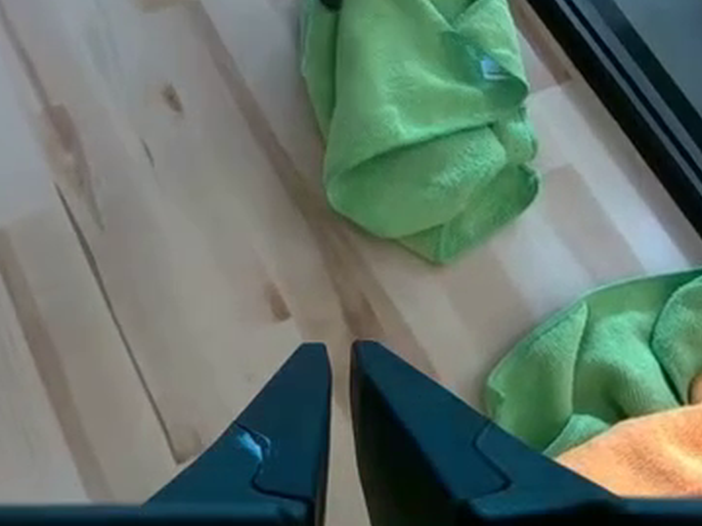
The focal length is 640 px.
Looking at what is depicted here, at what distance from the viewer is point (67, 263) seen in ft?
1.077

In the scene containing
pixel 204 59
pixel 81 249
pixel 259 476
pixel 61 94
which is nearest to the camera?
pixel 259 476

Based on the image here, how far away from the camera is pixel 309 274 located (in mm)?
360

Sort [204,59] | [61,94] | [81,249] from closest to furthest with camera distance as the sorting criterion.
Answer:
[81,249] → [61,94] → [204,59]

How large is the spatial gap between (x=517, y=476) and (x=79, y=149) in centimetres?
34.9

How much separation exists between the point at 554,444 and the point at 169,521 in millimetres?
328

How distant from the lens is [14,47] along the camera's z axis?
1.211 ft

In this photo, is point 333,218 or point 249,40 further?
point 249,40

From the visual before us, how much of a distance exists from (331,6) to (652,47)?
1.680 metres

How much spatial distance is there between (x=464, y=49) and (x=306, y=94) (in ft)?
0.331

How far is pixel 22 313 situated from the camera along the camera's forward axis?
0.313 metres

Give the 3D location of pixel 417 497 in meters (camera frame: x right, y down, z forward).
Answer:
(0.007, 0.027, 0.073)

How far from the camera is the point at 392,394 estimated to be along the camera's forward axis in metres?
0.085

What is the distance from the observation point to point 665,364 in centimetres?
37.8

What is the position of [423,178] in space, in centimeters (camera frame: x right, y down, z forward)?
(3.9, -4.7, 35.8)

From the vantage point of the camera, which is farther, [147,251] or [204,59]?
[204,59]

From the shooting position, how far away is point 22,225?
330mm

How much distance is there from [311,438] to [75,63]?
375 mm

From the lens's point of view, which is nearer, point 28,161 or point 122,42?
point 28,161

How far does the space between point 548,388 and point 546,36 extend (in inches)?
10.44

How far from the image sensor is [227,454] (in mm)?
66

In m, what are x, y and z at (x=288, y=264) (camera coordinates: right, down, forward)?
(-0.036, 0.001, 0.359)

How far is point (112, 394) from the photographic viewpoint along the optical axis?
30.9cm
